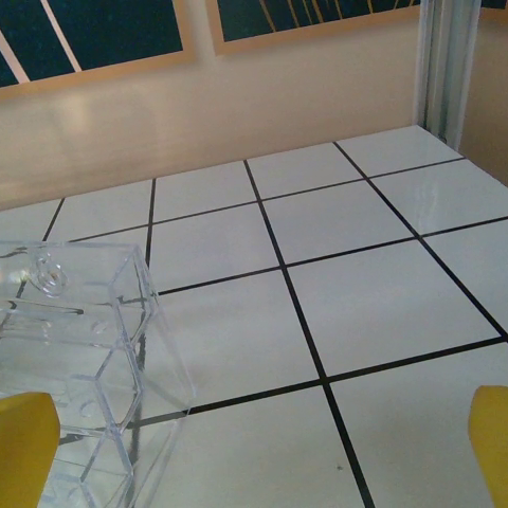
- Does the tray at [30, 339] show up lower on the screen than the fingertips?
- No
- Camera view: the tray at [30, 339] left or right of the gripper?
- Left
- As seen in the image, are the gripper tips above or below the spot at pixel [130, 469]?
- Above
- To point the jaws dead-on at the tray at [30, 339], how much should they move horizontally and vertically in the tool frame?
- 14.9 cm to the left, 9.8 cm down
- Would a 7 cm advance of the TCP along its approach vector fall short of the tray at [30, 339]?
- Yes
